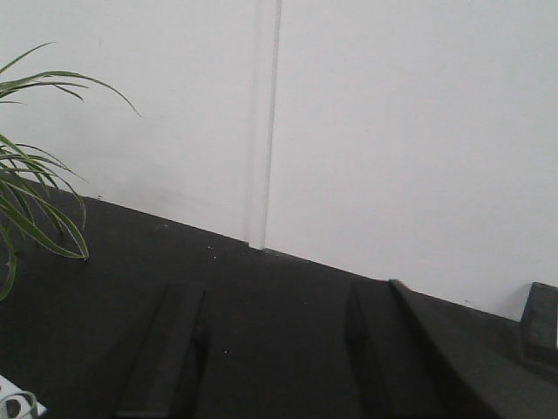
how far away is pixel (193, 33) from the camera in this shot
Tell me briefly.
74.7 cm or so.
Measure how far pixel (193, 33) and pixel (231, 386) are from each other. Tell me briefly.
Around 56.8 cm, point to point.
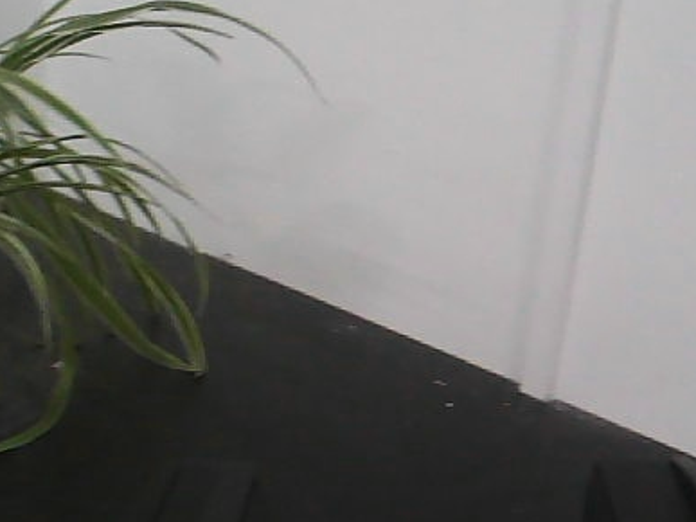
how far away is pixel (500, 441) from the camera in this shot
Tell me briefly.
68.2 cm or so.
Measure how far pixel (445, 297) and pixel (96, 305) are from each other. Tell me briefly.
Around 30.4 cm, point to point.
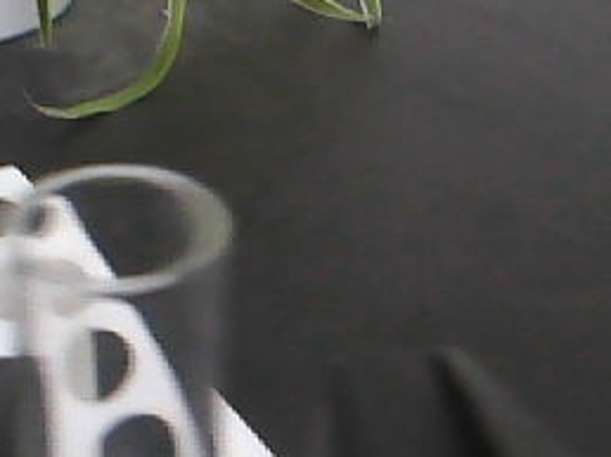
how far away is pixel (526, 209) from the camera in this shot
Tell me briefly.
45.5 cm or so.
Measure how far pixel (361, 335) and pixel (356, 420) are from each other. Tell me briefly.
Around 28.4 cm, point to point.
